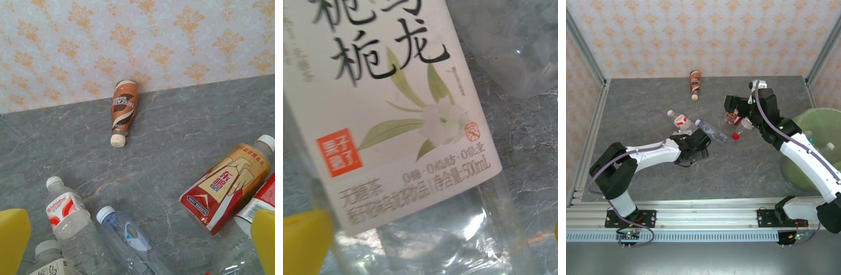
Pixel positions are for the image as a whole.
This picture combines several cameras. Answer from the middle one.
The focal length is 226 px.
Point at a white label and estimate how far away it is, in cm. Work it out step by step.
Pixel: (403, 114)
Opposite edges: (295, 121), (466, 61)
Size in the image = sqrt((466 - 295)^2 + (121 - 61)^2) = 181 px
Real size: about 5.8 cm
Depth = focal length * real size / size in the image = 226 * 5.8 / 181 = 7.2 cm
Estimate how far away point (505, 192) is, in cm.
12.9
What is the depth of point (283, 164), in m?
0.114
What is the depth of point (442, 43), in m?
0.074
